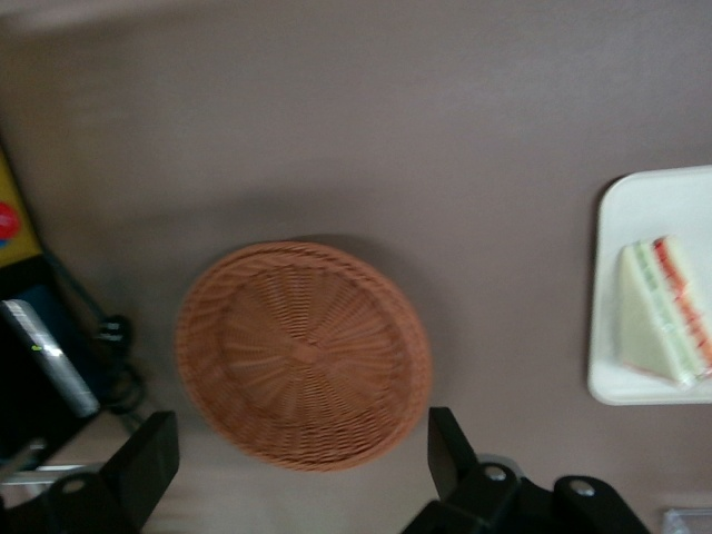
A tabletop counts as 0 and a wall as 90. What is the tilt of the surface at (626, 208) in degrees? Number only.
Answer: 2
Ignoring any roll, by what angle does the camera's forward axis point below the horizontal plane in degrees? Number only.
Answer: 70
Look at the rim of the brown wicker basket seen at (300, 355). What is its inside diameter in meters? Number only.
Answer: 0.274
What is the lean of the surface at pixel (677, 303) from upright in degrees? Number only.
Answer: 37
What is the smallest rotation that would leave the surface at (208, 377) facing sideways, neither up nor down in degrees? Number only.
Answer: 34
